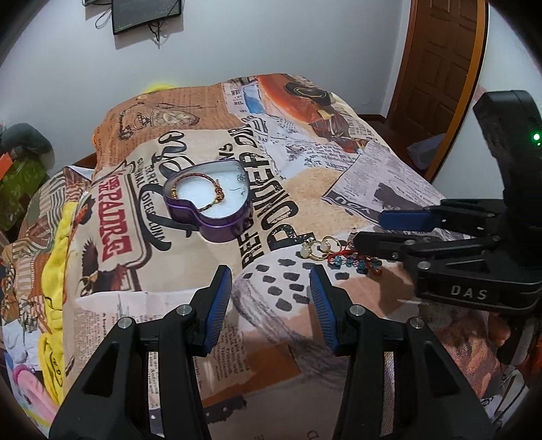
Question: Depth check: which is nearer the camera, pixel x=381, y=363 or pixel x=285, y=358?
Answer: pixel x=381, y=363

Question: Depth reading at pixel x=174, y=231 in cm?
Answer: 21 centimetres

Question: How much distance separates the camera from pixel x=334, y=328 in cm?
Answer: 7 centimetres

Question: Can you tell how far pixel x=431, y=318 is from the camera in cm?
Answer: 11 centimetres

Question: Okay, pixel x=386, y=57 versus pixel x=200, y=112: which one's closer to the camera?
Answer: pixel x=200, y=112

